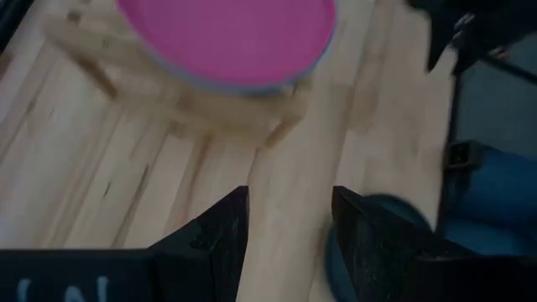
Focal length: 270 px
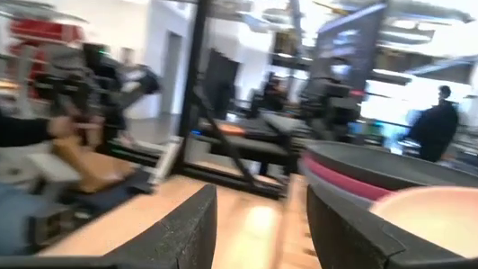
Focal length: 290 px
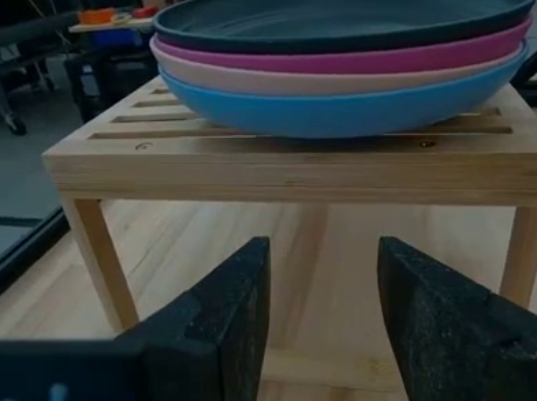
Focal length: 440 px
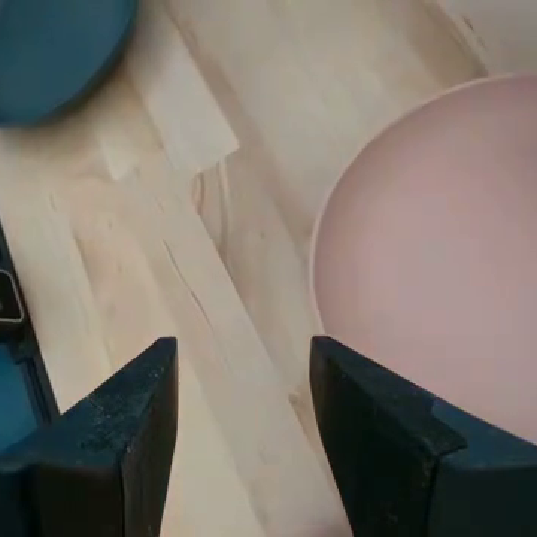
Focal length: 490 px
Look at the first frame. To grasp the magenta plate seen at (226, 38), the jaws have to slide left.
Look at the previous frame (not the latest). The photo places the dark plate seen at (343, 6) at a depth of 11.2 inches.
